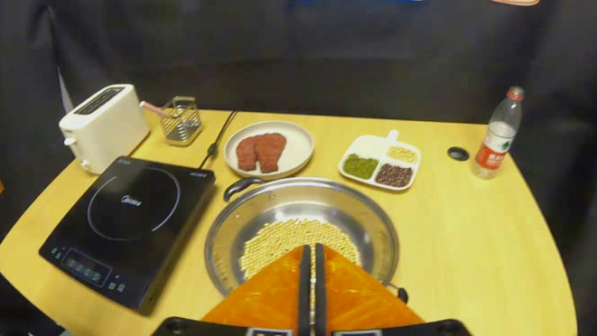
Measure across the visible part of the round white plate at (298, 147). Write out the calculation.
True size ≈ 21.0 cm
Edge pixels: (223, 150), (312, 150)
Size in the image = 312 − 223 = 89 px
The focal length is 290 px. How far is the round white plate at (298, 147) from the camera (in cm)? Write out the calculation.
Distance = focal length × true size ÷ size in the image = 290 × 21.0 ÷ 89 = 68.4 cm
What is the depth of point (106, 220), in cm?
38.8
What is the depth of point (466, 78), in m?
0.689
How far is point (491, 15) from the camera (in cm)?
58.2
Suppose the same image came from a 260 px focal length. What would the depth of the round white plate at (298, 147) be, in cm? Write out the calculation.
Distance = focal length × true size ÷ size in the image = 260 × 21.0 ÷ 89 = 61.3 cm
